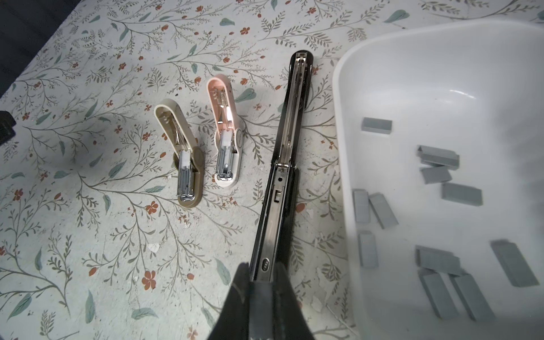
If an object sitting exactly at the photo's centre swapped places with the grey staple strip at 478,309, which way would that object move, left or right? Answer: Right
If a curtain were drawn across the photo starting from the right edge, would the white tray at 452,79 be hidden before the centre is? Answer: Yes
